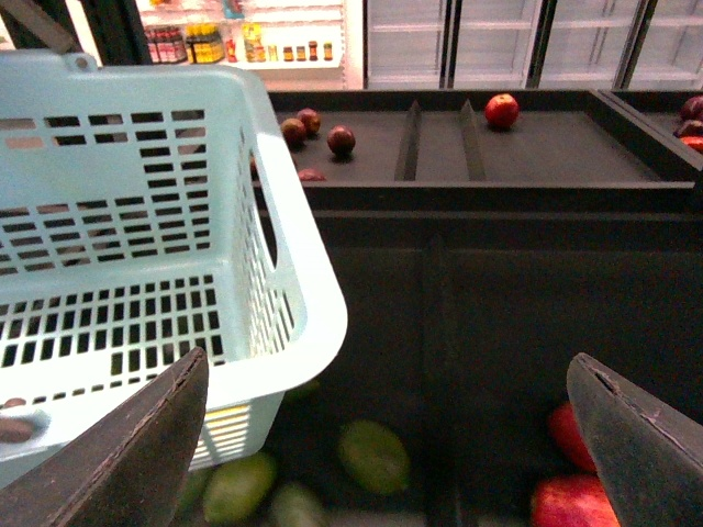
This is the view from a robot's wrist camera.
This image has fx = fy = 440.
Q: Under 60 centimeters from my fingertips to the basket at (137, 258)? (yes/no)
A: yes
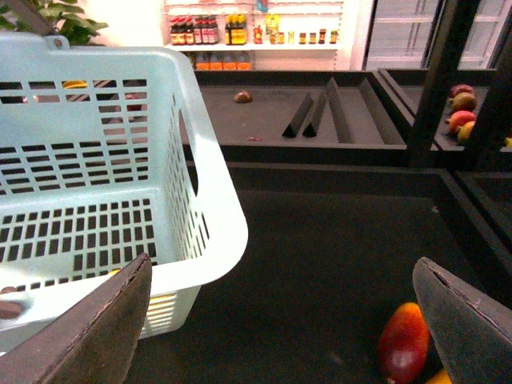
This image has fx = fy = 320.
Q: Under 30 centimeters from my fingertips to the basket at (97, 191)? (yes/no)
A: no
